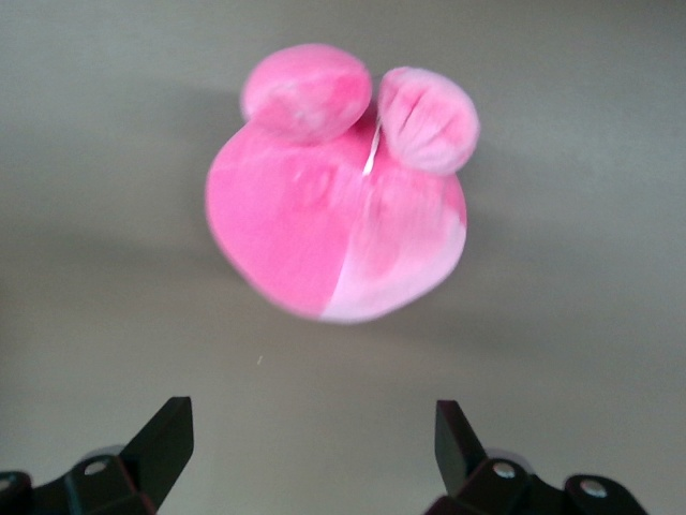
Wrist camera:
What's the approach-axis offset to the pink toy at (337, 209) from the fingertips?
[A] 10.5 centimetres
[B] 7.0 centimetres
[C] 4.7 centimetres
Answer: B
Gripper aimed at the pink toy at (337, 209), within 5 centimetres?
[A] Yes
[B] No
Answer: B
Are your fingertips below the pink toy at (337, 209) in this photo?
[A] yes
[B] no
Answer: A
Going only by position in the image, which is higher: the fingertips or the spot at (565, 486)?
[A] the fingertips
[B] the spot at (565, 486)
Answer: A
